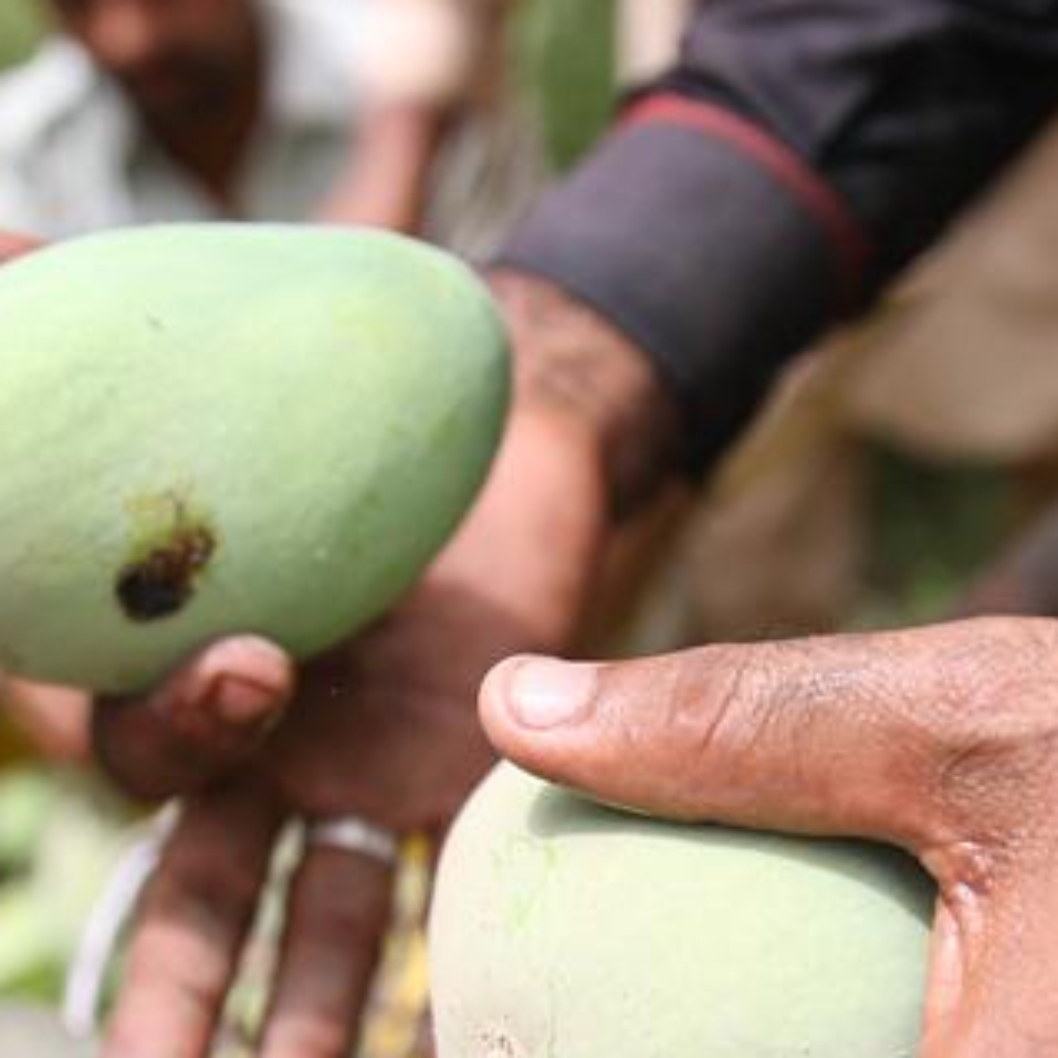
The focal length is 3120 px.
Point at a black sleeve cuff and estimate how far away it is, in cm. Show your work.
Position in the image: (691, 263)
Edge pixels: (588, 154), (787, 359)
Span in the image = √((787 − 588)² + (359 − 154)²) = 286 px
Real span ≈ 5.7 cm
Distance from the camera = focal length × real span / span in the image = 3120 × 5.7 / 286 = 62.2 cm
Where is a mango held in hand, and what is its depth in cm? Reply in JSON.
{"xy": [648, 1009], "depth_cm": 46.7}
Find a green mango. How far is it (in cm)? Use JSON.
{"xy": [180, 446], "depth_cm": 52.8}
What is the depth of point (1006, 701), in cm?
44.3
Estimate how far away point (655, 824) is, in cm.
47.6
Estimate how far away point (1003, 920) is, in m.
0.445
